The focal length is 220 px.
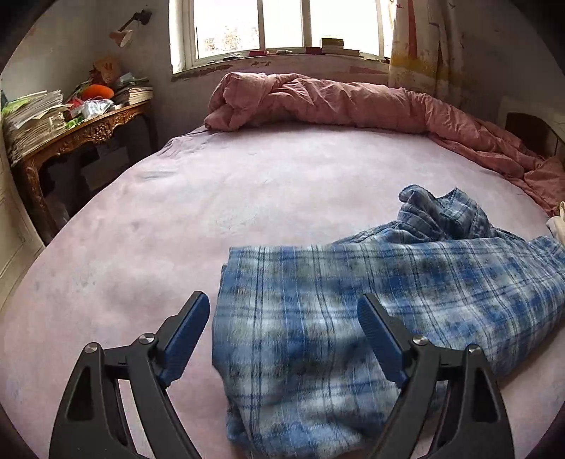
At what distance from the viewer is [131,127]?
1.005 metres

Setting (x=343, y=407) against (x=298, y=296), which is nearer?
(x=343, y=407)

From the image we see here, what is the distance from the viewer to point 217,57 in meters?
0.977

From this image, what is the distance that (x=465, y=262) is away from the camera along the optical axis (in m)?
0.148

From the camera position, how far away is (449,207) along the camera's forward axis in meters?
0.260

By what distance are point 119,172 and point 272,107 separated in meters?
1.040

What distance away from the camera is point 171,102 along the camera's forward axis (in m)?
1.012

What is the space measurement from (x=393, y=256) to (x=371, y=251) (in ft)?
0.064

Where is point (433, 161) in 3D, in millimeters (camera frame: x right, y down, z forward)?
(458, -222, 504)

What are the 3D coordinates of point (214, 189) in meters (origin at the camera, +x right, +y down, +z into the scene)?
(-0.120, -0.084, 0.369)

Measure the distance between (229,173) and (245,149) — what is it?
0.555 feet

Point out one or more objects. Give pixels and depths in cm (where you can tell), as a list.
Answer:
- blue plaid shirt (353, 300)
- cluttered carved wooden side table (71, 130)
- pink bed sheet (176, 219): 29.7 cm
- window (282, 28)
- rumpled pink duvet (335, 102): 72.6 cm

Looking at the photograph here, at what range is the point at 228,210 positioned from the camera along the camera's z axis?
0.312 m

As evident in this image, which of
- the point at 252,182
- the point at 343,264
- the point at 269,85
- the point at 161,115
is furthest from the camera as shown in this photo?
the point at 161,115

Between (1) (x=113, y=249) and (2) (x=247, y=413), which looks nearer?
(2) (x=247, y=413)

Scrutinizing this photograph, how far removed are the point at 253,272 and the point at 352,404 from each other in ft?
0.365

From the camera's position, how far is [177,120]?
1.084 metres

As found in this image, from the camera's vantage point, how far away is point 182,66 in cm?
97.5
